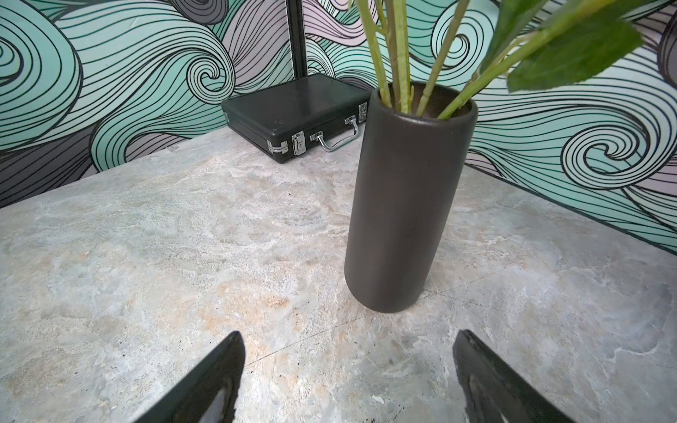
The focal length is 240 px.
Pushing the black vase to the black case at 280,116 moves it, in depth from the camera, farther
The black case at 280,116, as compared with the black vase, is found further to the left in the image.
